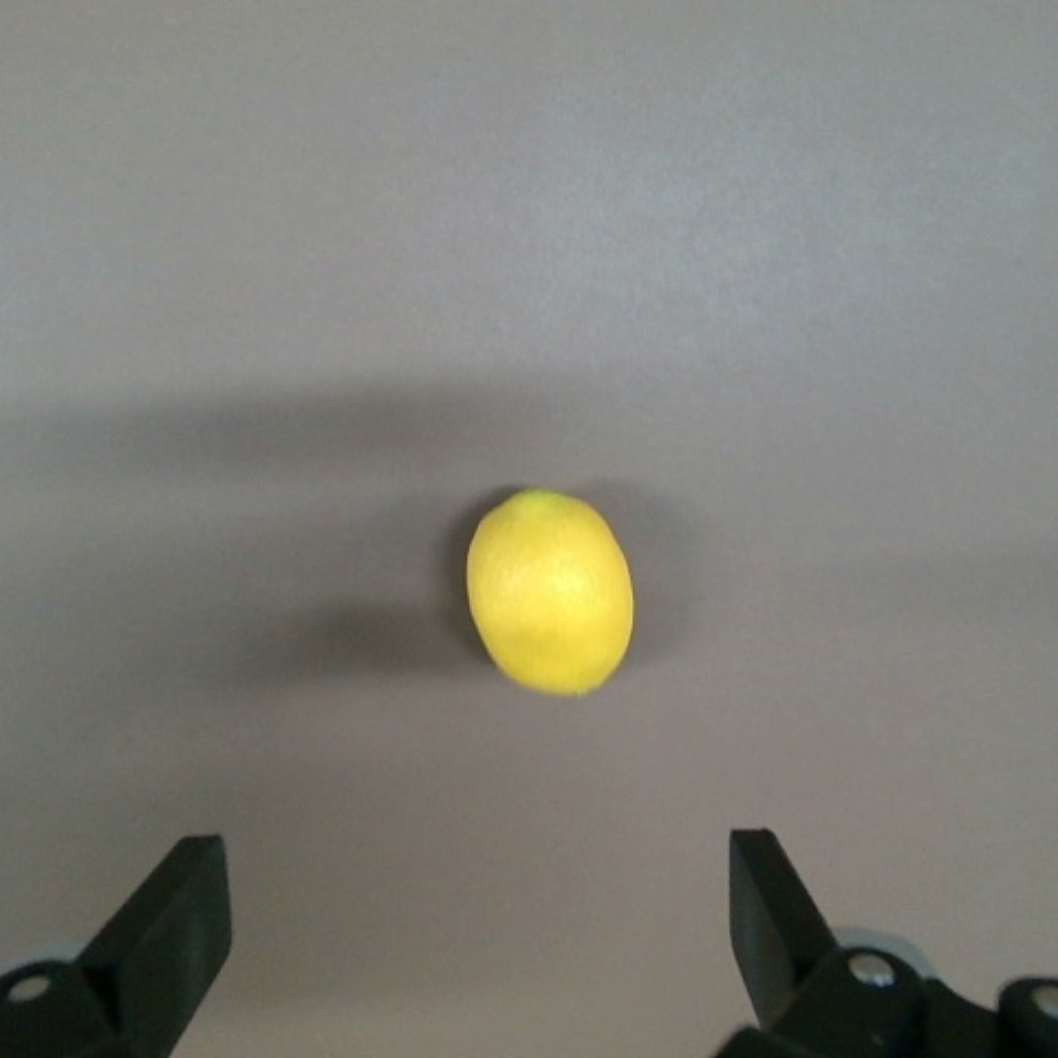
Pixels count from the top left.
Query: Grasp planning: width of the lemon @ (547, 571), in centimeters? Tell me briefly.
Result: Measured across, the lemon @ (547, 571) comes to 6 centimeters.
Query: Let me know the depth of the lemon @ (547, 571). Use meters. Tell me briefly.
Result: From where the picture was taken, the lemon @ (547, 571) is about 0.30 meters away.
